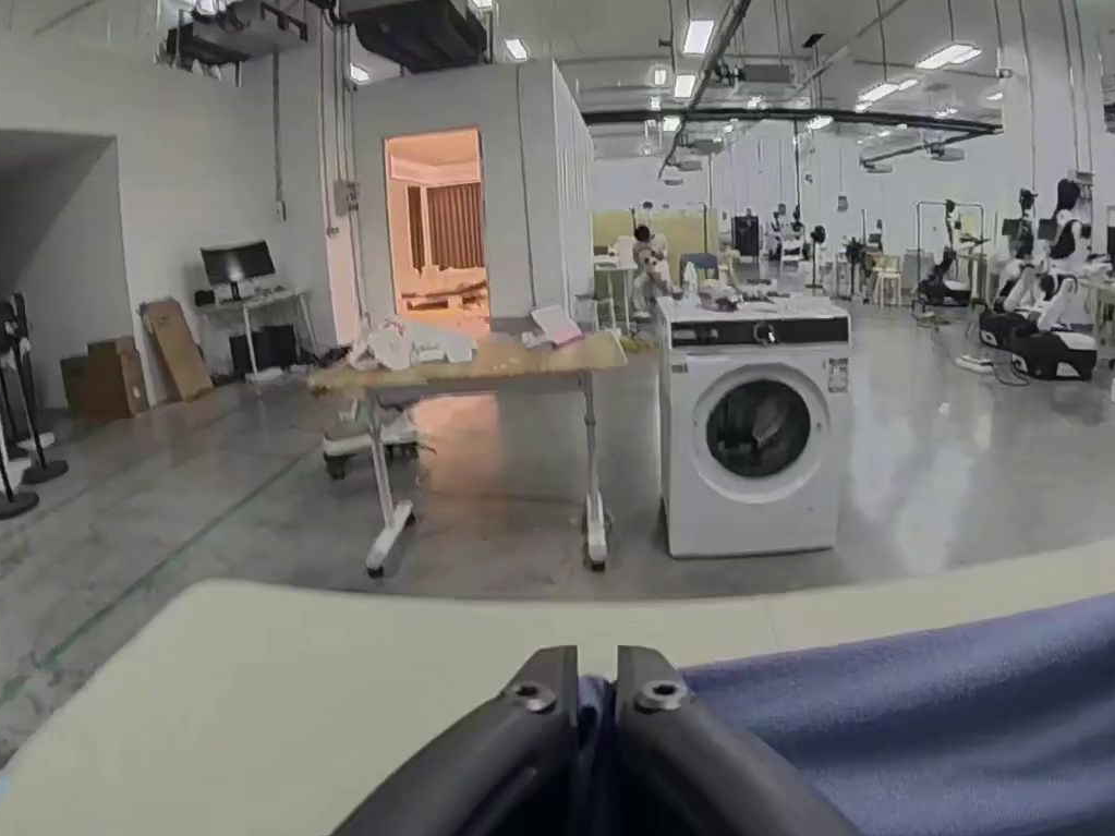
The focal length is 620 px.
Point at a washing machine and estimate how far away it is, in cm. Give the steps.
Pixel: (758, 380)
Endpoints: (659, 429), (847, 424)
Size in pixels = √((847 − 659)² + (429 − 424)²) = 188 px
True size ≈ 62.3 cm
Distance = focal length × true size / size in pixels = 620 × 62.3 / 188 = 205.5 cm
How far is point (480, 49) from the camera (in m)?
6.00
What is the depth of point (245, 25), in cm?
443.5
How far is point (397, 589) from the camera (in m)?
1.92
